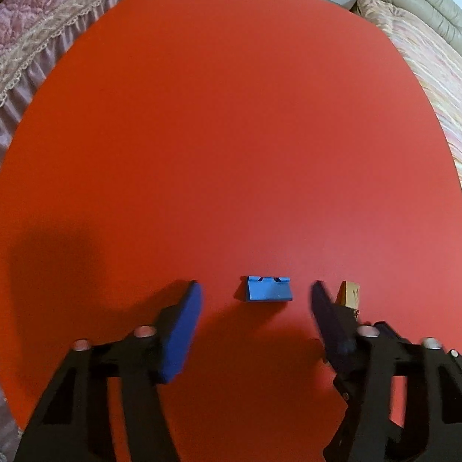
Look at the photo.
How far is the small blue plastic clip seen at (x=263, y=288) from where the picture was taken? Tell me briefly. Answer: The distance from the camera to the small blue plastic clip seen at (x=263, y=288) is 0.13m.
